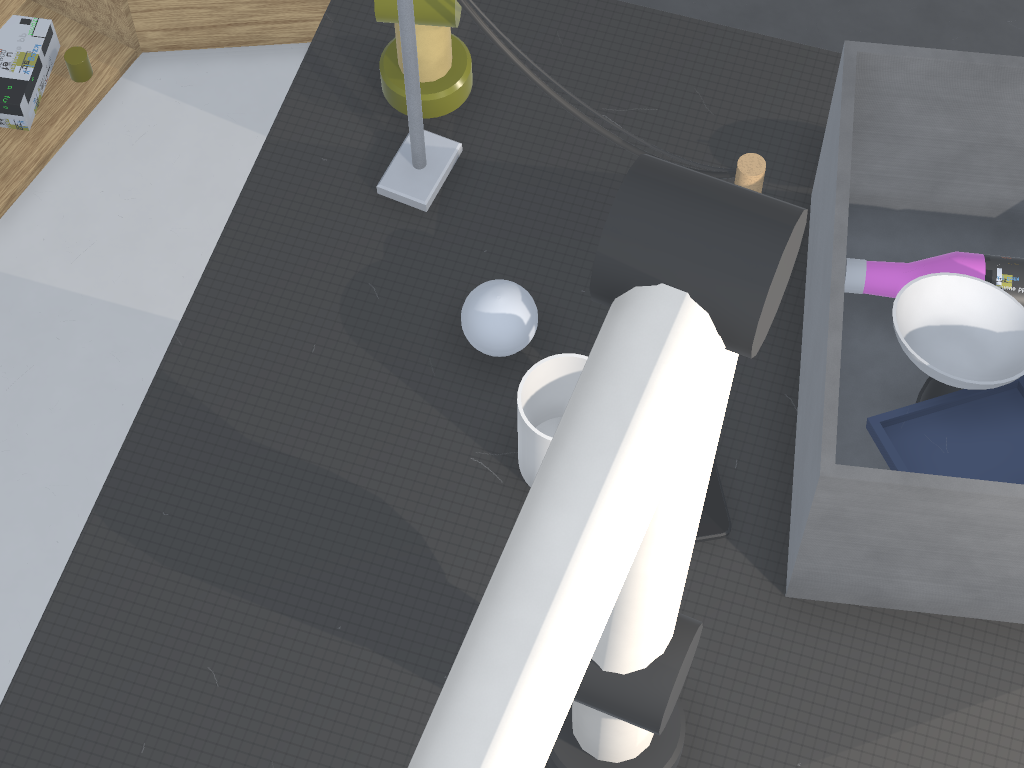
From the viewpoint of this photo, the bowl at x=961, y=330 is 1.64 m away.
Measured from the camera, the ball at x=499, y=318 is 1.64 m away.
Looking through the camera, the tray at x=957, y=435 is about 1.58 m away.
